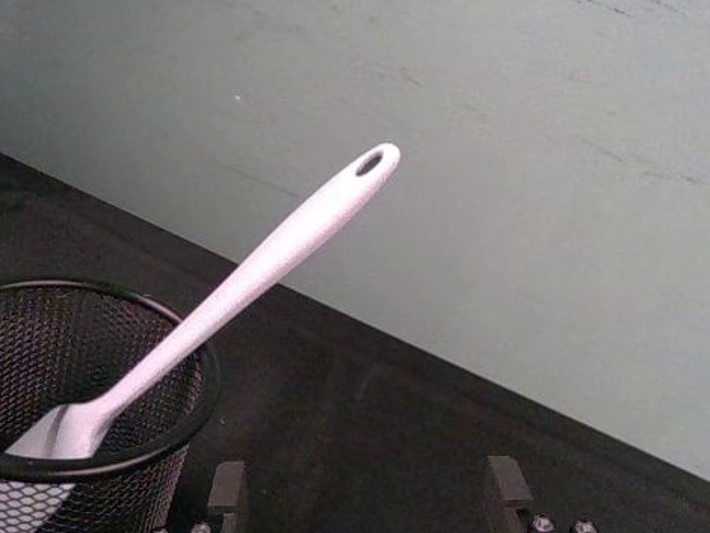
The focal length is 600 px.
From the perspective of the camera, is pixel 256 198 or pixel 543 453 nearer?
pixel 543 453

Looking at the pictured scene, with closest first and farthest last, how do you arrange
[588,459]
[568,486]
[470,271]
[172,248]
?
[568,486] < [588,459] < [172,248] < [470,271]

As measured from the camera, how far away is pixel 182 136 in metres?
0.775

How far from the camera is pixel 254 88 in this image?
72.6 centimetres

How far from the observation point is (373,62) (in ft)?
2.224

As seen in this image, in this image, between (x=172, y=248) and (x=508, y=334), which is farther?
(x=508, y=334)

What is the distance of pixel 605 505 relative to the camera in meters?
0.365

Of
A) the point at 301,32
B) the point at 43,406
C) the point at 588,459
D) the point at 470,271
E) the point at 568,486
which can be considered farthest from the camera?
the point at 470,271

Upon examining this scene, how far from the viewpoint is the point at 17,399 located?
0.213 meters

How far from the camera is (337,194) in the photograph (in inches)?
7.31

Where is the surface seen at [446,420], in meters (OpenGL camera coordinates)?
(0.056, -0.096, -0.374)

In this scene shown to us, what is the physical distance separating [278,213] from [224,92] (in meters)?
0.167

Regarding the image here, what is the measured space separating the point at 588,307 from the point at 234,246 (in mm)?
460

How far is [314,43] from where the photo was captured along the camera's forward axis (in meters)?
0.687

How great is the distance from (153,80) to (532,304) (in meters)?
0.558

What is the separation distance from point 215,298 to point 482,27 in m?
0.550

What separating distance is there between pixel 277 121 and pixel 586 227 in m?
0.387

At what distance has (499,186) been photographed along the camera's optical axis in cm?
69.4

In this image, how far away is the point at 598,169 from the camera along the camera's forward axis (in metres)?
0.659

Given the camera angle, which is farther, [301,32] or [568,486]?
[301,32]

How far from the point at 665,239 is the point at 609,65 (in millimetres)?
200

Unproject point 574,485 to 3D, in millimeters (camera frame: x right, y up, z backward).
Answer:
(133, -133, -368)

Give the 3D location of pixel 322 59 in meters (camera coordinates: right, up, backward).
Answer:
(-0.038, 0.242, -0.691)
